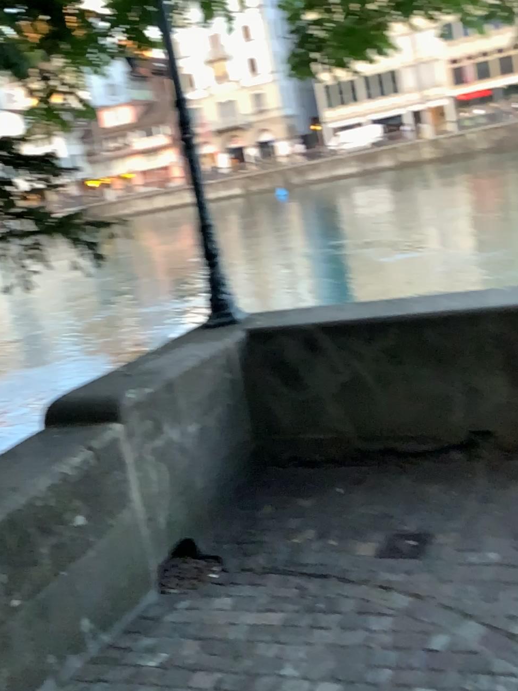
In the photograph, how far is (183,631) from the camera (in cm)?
319

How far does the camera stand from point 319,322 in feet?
14.3

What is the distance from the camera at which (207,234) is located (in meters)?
4.67

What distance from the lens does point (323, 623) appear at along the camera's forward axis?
3.04 m

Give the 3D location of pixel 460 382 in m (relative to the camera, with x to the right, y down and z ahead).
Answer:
(0.96, 0.18, 4.07)

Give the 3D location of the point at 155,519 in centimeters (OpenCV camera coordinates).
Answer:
(-44, 73, 364)

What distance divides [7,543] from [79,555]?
0.39 meters

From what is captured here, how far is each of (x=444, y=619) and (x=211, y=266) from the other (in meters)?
2.43

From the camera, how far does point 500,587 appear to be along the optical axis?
3.01 m

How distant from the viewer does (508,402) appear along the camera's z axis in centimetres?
400

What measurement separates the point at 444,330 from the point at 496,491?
78 centimetres

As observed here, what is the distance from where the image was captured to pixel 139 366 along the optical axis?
12.9 ft

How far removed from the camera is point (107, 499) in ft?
10.9

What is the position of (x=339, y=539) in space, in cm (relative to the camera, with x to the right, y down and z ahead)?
(34, 82, 366)

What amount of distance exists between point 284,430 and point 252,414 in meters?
0.19

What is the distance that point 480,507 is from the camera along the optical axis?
3.64 metres
